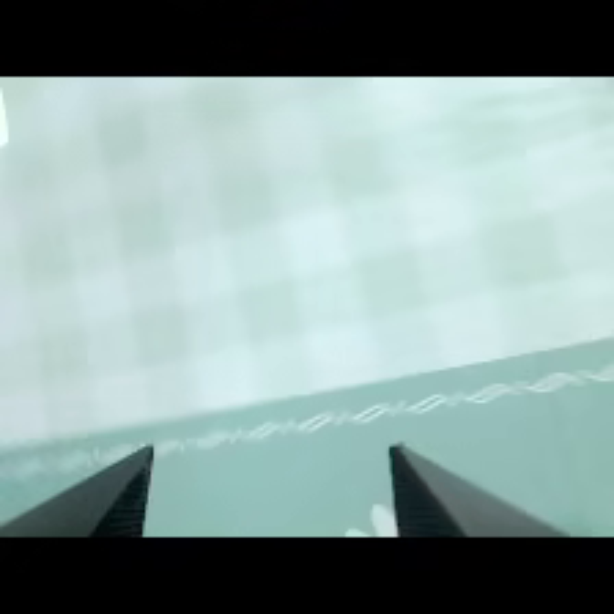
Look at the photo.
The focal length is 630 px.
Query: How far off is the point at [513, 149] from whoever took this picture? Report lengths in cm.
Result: The point at [513, 149] is at a depth of 38.6 centimetres.
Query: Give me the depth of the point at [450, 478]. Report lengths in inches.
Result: The camera sees the point at [450, 478] at a depth of 6.6 inches.
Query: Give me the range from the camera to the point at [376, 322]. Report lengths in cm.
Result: The point at [376, 322] sits 39.8 centimetres from the camera.
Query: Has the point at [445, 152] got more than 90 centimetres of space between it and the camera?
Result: no
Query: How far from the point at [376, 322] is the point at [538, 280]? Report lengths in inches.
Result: A straight line from the point at [538, 280] to the point at [376, 322] would be 3.9 inches long.
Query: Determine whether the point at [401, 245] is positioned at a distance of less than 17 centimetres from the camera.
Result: no
